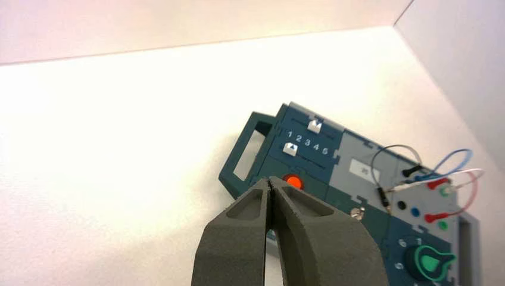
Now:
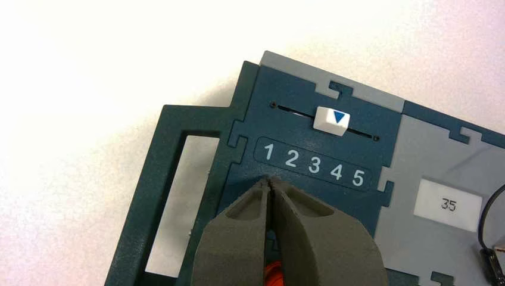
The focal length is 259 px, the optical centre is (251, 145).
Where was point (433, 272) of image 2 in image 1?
[357, 195]
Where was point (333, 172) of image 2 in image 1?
[314, 146]
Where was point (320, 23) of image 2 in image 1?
[312, 105]
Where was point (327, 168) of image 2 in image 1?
[312, 144]
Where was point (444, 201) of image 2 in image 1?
[362, 169]
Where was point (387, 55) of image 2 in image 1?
[345, 123]
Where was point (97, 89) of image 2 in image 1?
[206, 114]
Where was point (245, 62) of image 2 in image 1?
[283, 104]
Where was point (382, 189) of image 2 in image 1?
[335, 157]
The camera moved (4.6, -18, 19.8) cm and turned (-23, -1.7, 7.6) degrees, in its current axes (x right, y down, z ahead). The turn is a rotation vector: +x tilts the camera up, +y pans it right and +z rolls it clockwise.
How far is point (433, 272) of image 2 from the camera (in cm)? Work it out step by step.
In image 1: (357, 195)
Lens distortion: small
Without the rotation = (357, 195) rotated by (23, 1.7, -7.6) degrees = (367, 74)
Disparity in y = 74 - 272 = -198 px
Pixels from centre = 74 - 145 = -71 px
Depth = (focal length * move down - pixels from centre * move ahead) / disparity = (259 * (-18) - (-71) * 19.8) / (-198) = (-4662 - (-1405.8)) / (-198) = -3256.2 / (-198) = 16.4 cm
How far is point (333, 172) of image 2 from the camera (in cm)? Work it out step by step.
In image 1: (314, 146)
Lens distortion: small
Without the rotation = (314, 146) rotated by (23, 1.7, -7.6) degrees = (321, 26)
Disparity in y = 26 - 172 = -146 px
Pixels from centre = 26 - 145 = -119 px
Depth = (focal length * move down - pixels from centre * move ahead) / disparity = (259 * (-18) - (-119) * 19.8) / (-146) = (-4662 - (-2356.2)) / (-146) = -2305.8 / (-146) = 15.8 cm
